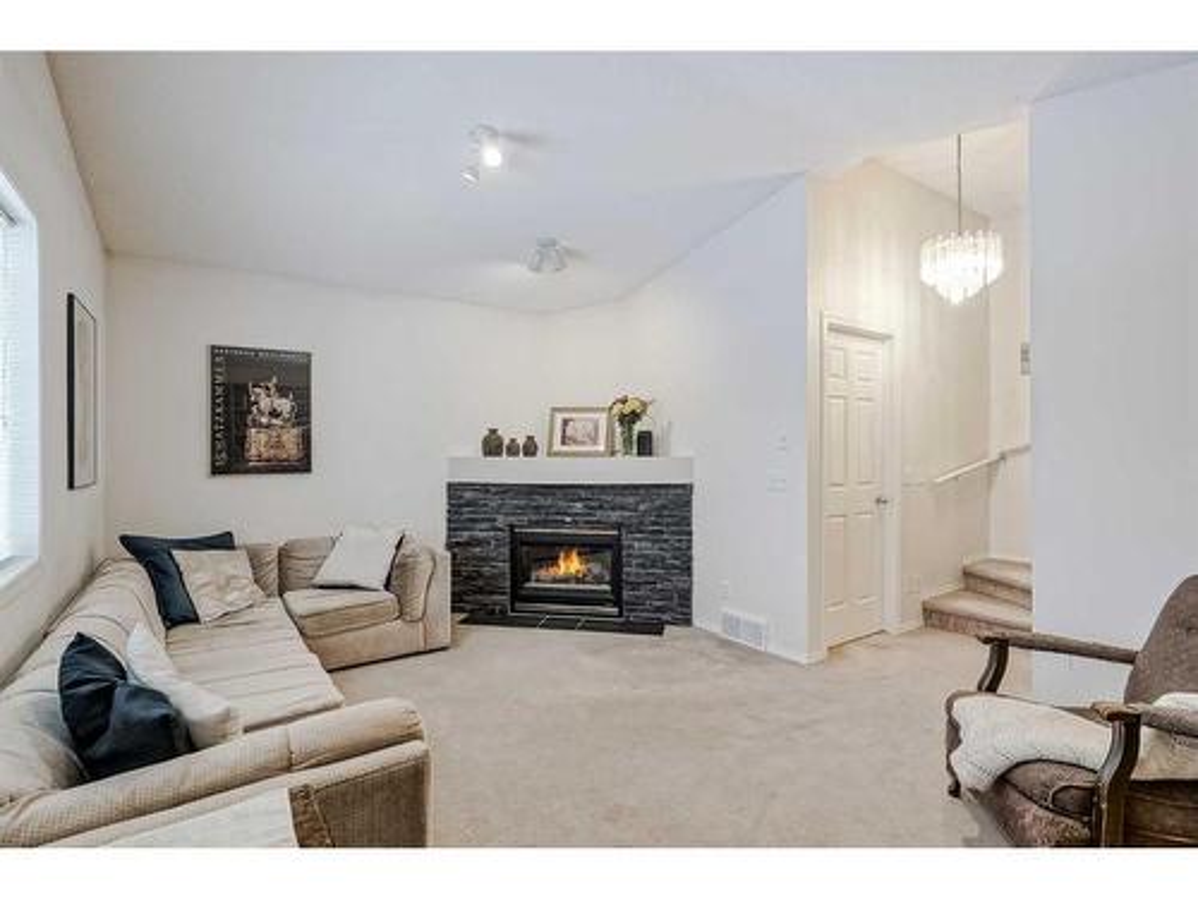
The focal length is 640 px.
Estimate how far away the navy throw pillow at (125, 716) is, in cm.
138.6
